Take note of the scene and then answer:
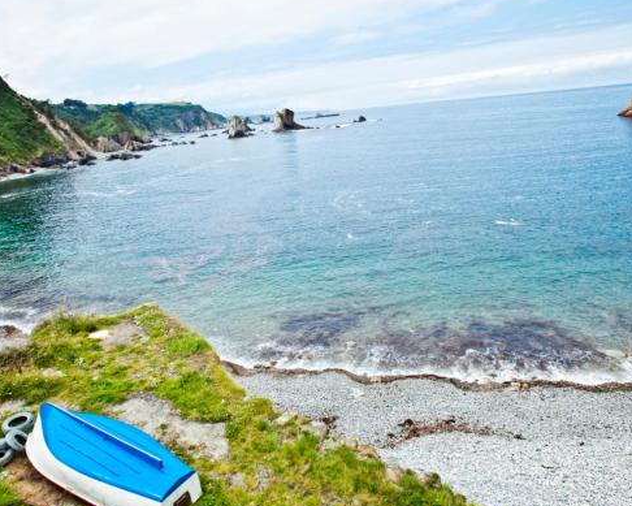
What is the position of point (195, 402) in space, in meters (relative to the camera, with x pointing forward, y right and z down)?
(18.88, -5.35, 6.64)

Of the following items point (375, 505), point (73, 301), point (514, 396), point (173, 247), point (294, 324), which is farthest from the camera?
point (173, 247)

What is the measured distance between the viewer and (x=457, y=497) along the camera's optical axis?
1487 cm

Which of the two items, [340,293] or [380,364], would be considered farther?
[340,293]

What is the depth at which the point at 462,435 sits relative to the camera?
65.0ft

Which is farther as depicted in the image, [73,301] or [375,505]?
[73,301]

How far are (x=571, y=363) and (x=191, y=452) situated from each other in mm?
21309

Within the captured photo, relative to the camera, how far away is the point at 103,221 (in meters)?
68.5

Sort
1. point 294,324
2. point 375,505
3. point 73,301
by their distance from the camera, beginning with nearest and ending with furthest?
point 375,505 → point 294,324 → point 73,301

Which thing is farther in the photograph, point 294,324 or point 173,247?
point 173,247

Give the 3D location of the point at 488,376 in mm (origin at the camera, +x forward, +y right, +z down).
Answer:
(24505, 9598, 6925)

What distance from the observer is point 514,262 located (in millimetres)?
39565

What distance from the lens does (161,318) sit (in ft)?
92.1

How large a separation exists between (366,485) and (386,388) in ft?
30.1

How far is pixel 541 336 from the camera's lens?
91.9 ft

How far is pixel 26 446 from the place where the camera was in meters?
14.8

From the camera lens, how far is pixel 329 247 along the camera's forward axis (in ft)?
154

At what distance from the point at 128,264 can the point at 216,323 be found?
20143mm

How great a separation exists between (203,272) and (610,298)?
34.3 metres

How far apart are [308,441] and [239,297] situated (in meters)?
21.2

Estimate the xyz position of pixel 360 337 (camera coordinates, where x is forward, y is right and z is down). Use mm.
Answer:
(29368, 3001, 5751)

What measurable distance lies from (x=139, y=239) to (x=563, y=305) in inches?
1908

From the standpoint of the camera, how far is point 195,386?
66.1 ft
